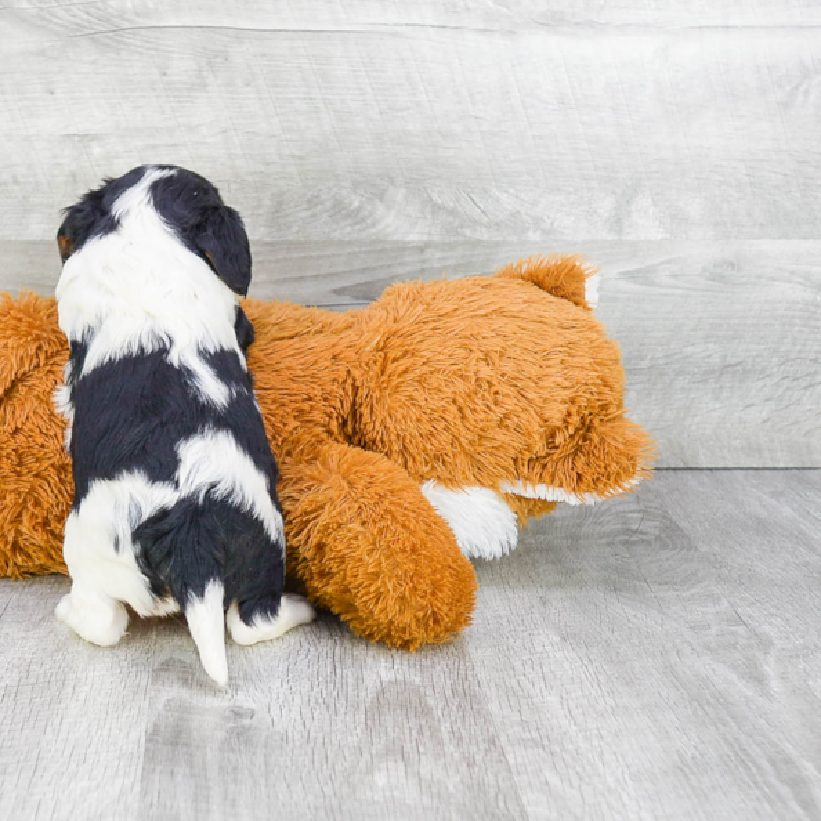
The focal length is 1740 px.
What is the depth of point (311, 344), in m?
1.15
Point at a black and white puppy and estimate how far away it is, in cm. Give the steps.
Pixel: (167, 419)
Edge pixels: (138, 170), (217, 680)
Size in the image = √((217 - 138)² + (680 - 170)²) = 516 px
Real size ≈ 30.6 cm
Depth = focal length · real size / size in the image = 1740 · 30.6 / 516 = 103.2 cm
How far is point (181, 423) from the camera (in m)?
1.01
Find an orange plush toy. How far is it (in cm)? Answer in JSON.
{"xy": [332, 398], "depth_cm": 112.3}
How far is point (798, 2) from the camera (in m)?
1.25
